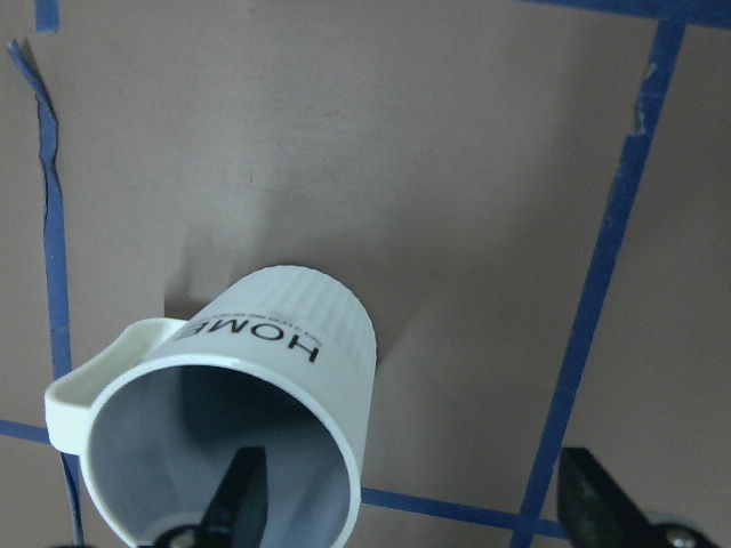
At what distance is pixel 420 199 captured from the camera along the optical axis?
22.2 centimetres

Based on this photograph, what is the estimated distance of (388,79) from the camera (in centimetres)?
20.9

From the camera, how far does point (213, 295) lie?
0.246m

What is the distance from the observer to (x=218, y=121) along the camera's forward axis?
22.1 centimetres

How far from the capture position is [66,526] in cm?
30.2

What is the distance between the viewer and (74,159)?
0.233 meters

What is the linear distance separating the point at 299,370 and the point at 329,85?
119 mm

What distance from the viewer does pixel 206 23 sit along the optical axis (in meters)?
0.209

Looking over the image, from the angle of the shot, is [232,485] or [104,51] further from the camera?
[104,51]

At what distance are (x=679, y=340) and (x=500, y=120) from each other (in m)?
0.123

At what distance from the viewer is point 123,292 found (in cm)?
25.1

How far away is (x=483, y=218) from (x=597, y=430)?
0.116 m

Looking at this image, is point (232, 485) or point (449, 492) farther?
point (449, 492)

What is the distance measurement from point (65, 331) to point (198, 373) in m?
0.088

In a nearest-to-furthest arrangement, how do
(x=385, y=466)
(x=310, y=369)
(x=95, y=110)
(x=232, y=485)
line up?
(x=232, y=485) < (x=310, y=369) < (x=95, y=110) < (x=385, y=466)

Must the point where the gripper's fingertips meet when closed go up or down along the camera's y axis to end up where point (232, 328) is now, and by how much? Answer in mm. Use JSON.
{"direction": "up", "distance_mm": 41}

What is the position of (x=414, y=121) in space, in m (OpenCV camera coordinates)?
(0.018, -0.062, 0.213)

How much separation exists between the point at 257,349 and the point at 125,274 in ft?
0.412

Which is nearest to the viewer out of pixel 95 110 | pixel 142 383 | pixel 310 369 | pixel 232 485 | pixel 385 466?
pixel 232 485

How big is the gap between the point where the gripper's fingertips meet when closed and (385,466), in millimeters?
112

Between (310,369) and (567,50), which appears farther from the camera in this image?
(567,50)

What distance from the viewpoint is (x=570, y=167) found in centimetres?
21.2

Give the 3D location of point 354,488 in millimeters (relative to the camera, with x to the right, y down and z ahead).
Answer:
(-4, 61, 152)

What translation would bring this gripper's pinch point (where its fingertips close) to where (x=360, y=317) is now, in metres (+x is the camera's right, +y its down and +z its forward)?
(-0.016, -0.040, 0.064)

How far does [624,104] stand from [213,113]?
16.3 centimetres

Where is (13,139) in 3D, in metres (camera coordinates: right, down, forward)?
(-0.157, -0.060, 0.233)

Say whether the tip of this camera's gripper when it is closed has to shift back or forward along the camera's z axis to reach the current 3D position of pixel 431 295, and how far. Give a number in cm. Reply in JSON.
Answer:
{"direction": "forward", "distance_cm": 7.5}
